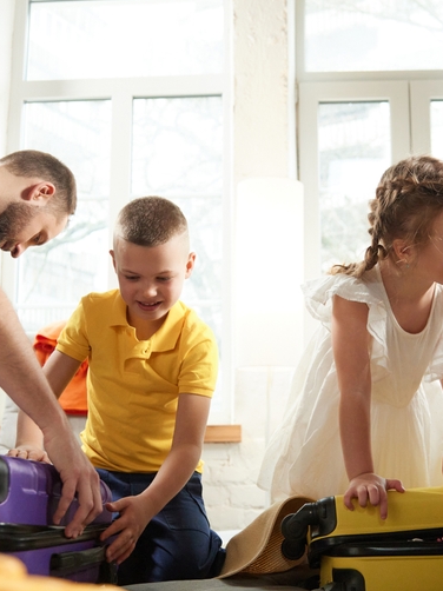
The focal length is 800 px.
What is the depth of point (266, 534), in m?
1.30
